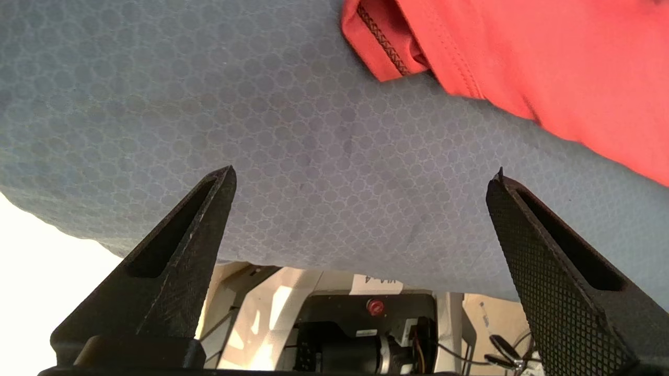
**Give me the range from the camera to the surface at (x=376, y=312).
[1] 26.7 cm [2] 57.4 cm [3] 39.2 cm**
2

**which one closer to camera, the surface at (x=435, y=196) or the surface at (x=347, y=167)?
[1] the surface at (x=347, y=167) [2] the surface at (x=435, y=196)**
1

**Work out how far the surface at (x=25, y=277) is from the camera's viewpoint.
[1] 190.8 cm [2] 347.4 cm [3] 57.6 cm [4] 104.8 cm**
3

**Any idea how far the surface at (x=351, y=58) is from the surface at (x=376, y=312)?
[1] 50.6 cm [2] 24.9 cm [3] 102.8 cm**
1

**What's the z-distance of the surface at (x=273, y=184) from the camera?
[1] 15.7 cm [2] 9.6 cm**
1

